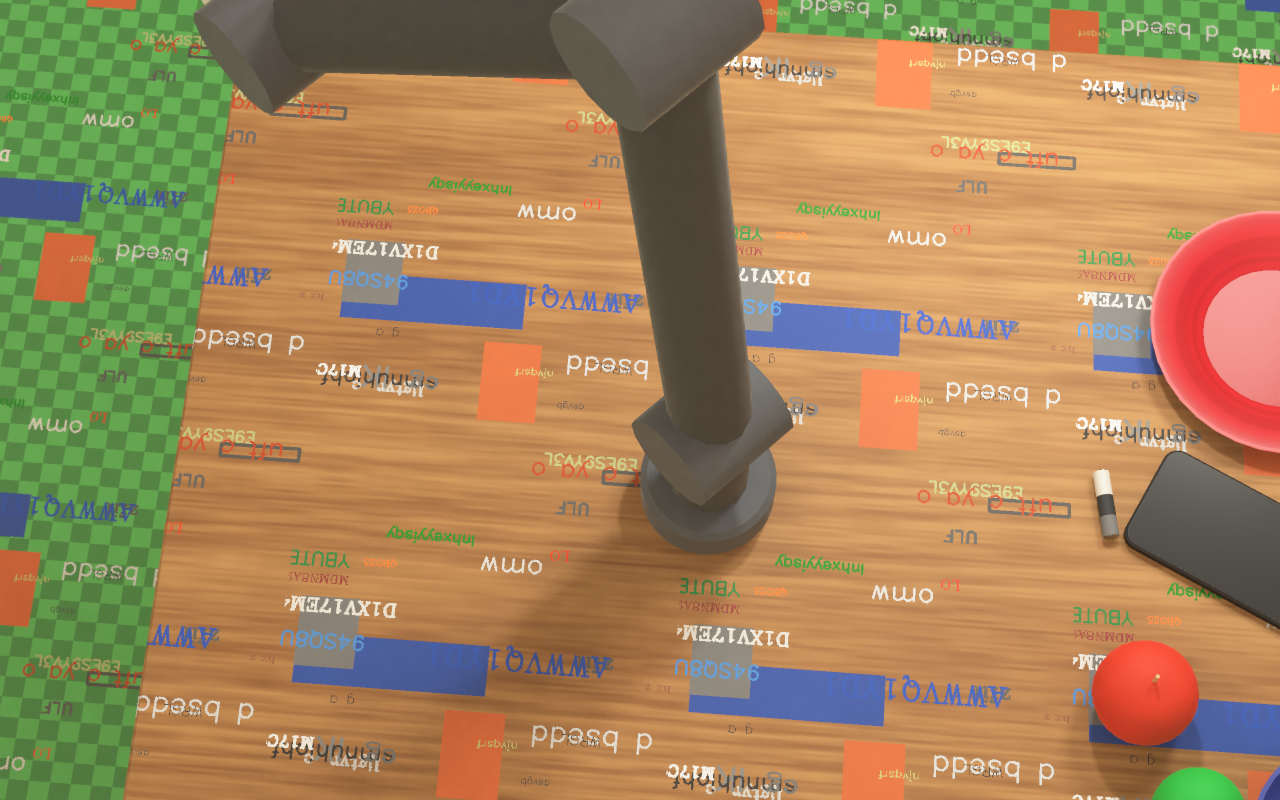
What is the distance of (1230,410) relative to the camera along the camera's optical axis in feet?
5.183

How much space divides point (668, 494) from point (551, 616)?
4.20 inches

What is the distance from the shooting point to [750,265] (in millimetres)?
1629

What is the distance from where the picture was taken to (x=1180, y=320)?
5.257 feet

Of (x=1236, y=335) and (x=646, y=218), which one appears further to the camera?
(x=1236, y=335)

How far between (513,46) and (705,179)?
0.115 metres

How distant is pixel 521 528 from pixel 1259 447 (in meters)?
0.474

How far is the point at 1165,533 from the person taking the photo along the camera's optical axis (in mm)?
1553

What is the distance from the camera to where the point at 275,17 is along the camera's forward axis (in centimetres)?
125.8

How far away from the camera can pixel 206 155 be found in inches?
96.51

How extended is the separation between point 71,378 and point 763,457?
3.394 feet

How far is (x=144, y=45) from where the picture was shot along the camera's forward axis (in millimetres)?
2496

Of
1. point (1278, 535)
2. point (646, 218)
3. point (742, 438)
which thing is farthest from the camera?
point (1278, 535)

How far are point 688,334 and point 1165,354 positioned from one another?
0.425 m

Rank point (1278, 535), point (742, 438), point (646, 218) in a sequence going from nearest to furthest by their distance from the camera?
point (646, 218)
point (742, 438)
point (1278, 535)

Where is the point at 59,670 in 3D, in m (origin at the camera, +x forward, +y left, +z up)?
(2.261, 0.535, -0.249)

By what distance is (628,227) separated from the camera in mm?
1639

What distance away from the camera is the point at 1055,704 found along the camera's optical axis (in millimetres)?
1522

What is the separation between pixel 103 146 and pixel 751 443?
3.989ft

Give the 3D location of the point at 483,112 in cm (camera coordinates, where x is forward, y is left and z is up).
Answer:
(167.1, 10.7, 19.6)

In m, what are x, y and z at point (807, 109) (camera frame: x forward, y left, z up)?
(1.671, -0.114, 0.198)

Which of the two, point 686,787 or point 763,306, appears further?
point 763,306

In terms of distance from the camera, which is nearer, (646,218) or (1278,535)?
(646,218)
